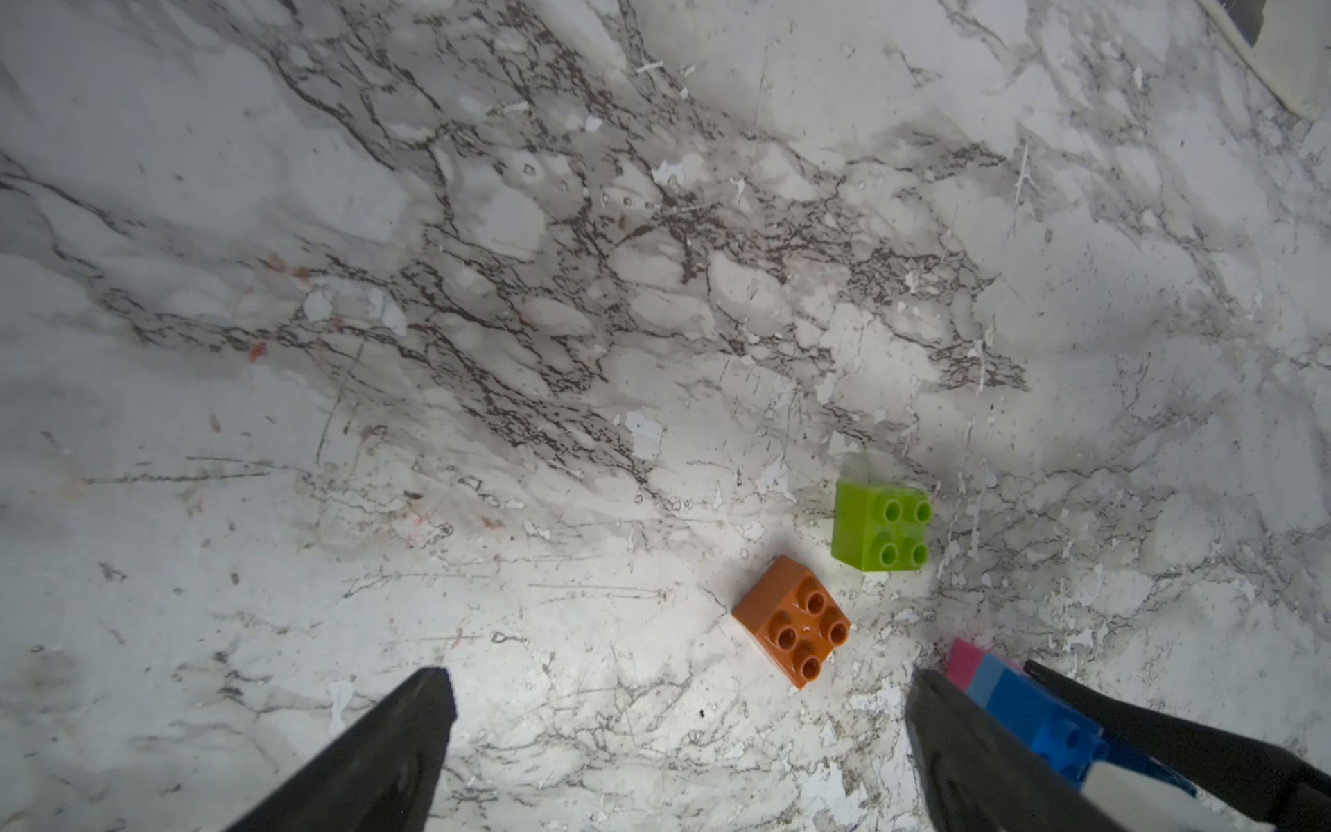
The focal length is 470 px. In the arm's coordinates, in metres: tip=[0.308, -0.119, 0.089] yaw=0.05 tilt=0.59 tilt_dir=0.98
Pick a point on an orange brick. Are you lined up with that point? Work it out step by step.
Orange brick: at (787, 611)
Going straight down, the gripper lands at: (591, 572)
Offset right in the picture: about 0.070 m
Offset up in the picture: about -0.016 m
Picture right, in the arm's axes = (cos(yaw), sin(yaw)) = (cos(0.05), sin(0.05)) = (0.999, 0.050)
Picture up, in the arm's axes = (-sin(yaw), cos(yaw)) = (-0.050, 0.999)
Move = offset right * picture right + offset up * picture up = 0.070 * (0.999, 0.050) + (-0.016) * (-0.050, 0.999) = (0.071, -0.012) m
Goal = tip + move = (0.308, -0.119) + (0.071, -0.012) = (0.379, -0.131) m
Length of the move = sqrt(0.071^2 + (-0.012)^2) = 0.072 m
Lined up (within 0.02 m)? 0.072 >= 0.02, so no
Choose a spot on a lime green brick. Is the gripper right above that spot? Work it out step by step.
Lime green brick: at (884, 515)
Going straight down, the gripper lands at: (591, 572)
Offset right in the picture: about 0.111 m
Offset up in the picture: about 0.016 m
Picture right, in the arm's axes = (cos(yaw), sin(yaw)) = (cos(0.05), sin(0.05)) = (0.999, 0.050)
Picture up, in the arm's axes = (-sin(yaw), cos(yaw)) = (-0.050, 0.999)
Move = offset right * picture right + offset up * picture up = 0.111 * (0.999, 0.050) + 0.016 * (-0.050, 0.999) = (0.110, 0.022) m
Goal = tip + move = (0.308, -0.119) + (0.110, 0.022) = (0.418, -0.097) m
Length of the move = sqrt(0.110^2 + 0.022^2) = 0.112 m
Lined up (within 0.02 m)? 0.112 >= 0.02, so no
